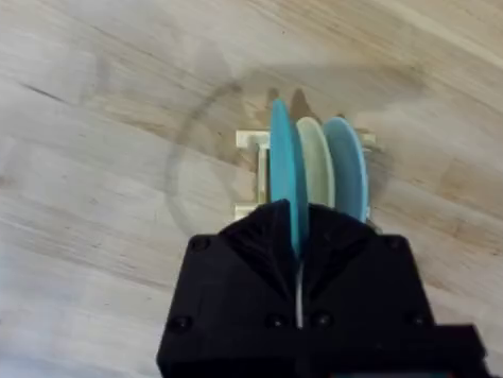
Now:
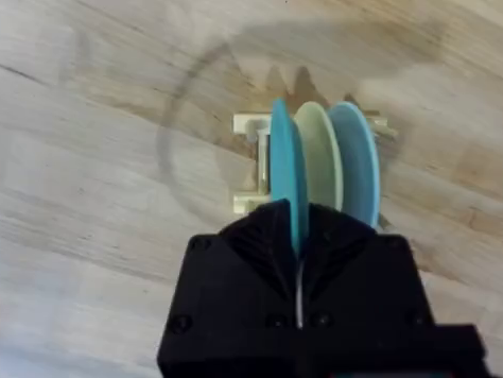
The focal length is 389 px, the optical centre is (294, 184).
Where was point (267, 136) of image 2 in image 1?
[267, 150]
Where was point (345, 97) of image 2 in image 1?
[338, 114]
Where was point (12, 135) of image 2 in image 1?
[33, 149]
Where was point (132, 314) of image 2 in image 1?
[136, 322]
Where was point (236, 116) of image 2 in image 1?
[238, 132]
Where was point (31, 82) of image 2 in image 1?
[54, 101]
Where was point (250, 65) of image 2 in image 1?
[253, 88]
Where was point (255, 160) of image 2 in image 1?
[255, 173]
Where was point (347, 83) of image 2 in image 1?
[339, 104]
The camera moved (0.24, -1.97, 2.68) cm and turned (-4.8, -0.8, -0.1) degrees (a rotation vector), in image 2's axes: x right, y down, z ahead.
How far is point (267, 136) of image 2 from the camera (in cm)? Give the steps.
In image 1: (267, 150)
Lens distortion: small
Without the rotation = (267, 150) rotated by (4.8, 0.8, 0.1) degrees = (272, 117)
Shift in y = 117 - 136 = -19 px
Pixels from centre = 117 - 184 = -67 px
Depth = (focal length · move down - pixels from centre · move ahead) / shift = (389 · (-1.97) - (-67) · 2.68) / (-19) = (-766.33 - (-179.56)) / (-19) = -586.77 / (-19) = 30.9 cm
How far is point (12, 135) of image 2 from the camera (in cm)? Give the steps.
In image 1: (33, 149)
Lens distortion: small
Without the rotation = (33, 149) rotated by (4.8, 0.8, 0.1) degrees = (38, 116)
Shift in x = 38 - 12 = 26 px
Pixels from centre = 38 - 294 = -256 px
Depth = (focal length · move right - pixels from centre · move ahead) / shift = (389 · 0.24 - (-256) · 2.68) / 26 = (93.36 - (-686.08)) / 26 = 779.44 / 26 = 30.0 cm
